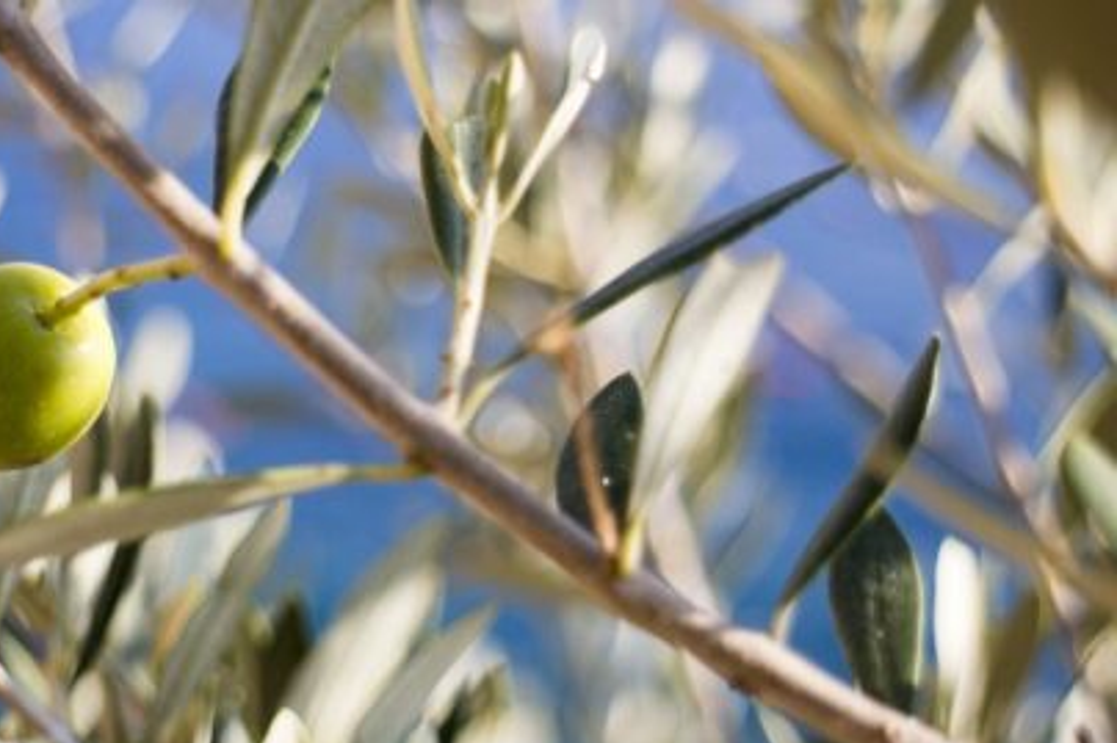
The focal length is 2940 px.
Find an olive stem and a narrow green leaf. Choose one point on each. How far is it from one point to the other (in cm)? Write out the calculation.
Olive stem: at (117, 283), depth ≈ 27.9 cm
Narrow green leaf: at (131, 520), depth ≈ 26.0 cm
Difference in the image plane ≈ 2.2 cm
Depth difference = 27.9 − 26.0 = 1.9 cm
Total distance = √(difference in the image plane² + depth difference²) = √(2.2² + 1.9²) = 2.9 cm
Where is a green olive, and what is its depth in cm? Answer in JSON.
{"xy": [12, 368], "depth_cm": 29.3}
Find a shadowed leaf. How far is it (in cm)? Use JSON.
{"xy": [673, 261], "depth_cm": 29.4}
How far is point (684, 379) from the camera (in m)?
0.285
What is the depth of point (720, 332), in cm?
28.8
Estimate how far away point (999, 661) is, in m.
0.374
